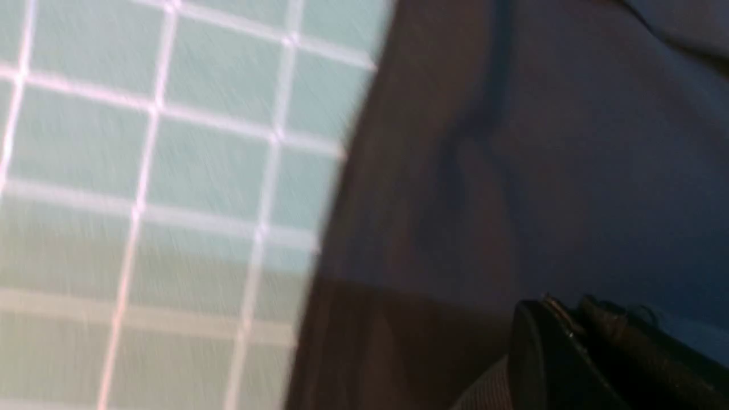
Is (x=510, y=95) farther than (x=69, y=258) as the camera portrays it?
Yes

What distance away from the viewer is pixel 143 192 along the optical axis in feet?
0.67

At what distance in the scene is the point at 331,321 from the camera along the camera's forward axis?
8.86 inches

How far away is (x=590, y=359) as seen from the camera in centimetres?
8.8

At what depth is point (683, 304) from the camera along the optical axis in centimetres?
27.7

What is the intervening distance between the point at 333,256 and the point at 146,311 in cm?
7.7

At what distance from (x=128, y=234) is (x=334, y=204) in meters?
0.08

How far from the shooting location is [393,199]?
23.0cm

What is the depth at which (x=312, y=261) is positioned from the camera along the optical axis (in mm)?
223

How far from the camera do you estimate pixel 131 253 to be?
20.2 cm

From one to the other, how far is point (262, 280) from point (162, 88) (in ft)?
0.29

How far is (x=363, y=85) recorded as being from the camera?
229 millimetres

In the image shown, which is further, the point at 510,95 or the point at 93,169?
the point at 510,95

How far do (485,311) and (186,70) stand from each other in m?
0.17

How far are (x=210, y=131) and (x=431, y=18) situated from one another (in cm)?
10.9

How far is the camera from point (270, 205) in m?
0.22

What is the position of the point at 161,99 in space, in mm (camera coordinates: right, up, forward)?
(-81, 45, 206)

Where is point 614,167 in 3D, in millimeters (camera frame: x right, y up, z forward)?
(127, 22, 265)

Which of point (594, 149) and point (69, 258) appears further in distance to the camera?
point (594, 149)

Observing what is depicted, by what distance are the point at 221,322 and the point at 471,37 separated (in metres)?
0.17

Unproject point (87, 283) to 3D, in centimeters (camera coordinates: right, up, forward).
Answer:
(-10.6, -2.8, 19.8)
